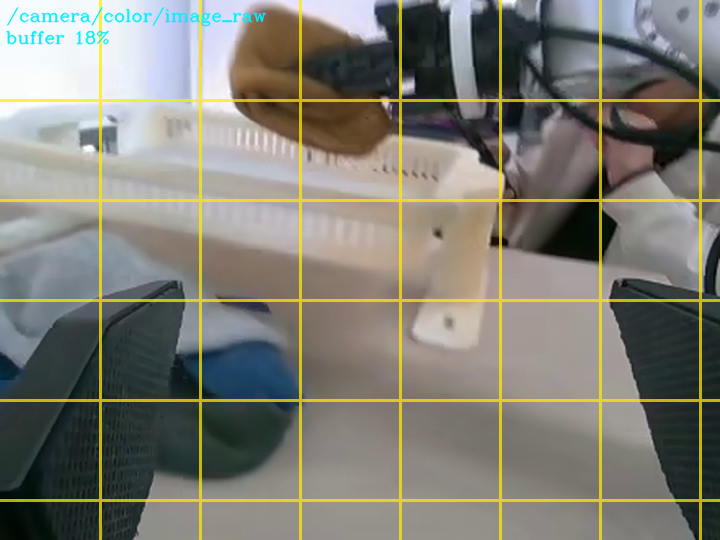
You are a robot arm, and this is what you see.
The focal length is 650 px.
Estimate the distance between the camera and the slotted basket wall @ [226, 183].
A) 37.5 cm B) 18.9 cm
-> A) 37.5 cm
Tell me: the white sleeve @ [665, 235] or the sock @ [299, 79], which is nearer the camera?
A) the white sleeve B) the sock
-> B) the sock
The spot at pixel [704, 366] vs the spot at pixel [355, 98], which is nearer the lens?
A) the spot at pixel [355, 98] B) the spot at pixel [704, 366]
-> B) the spot at pixel [704, 366]
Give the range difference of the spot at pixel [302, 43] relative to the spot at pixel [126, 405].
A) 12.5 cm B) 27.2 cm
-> B) 27.2 cm
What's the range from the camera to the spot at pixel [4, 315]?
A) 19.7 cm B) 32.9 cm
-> B) 32.9 cm
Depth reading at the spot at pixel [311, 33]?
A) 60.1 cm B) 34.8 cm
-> B) 34.8 cm
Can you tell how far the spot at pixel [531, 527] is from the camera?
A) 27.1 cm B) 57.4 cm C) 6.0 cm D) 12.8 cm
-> A) 27.1 cm
